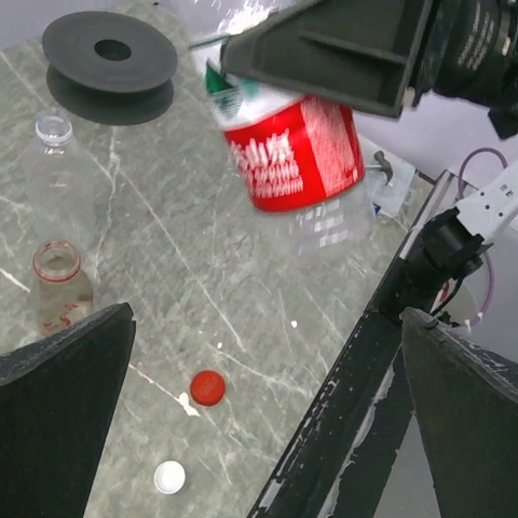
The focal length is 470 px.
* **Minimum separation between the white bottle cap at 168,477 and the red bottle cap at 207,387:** 0.069 m
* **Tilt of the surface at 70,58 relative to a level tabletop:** 1 deg
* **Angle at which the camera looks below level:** 54 deg
